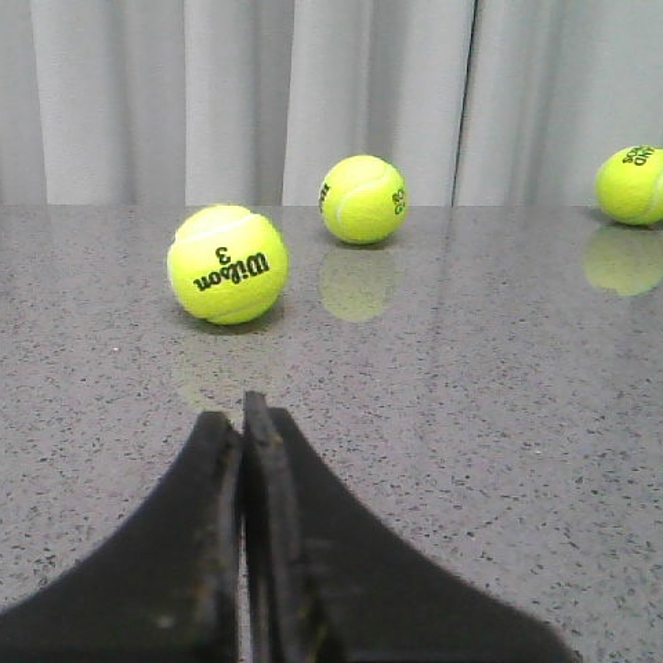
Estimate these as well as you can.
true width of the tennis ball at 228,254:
70 millimeters.
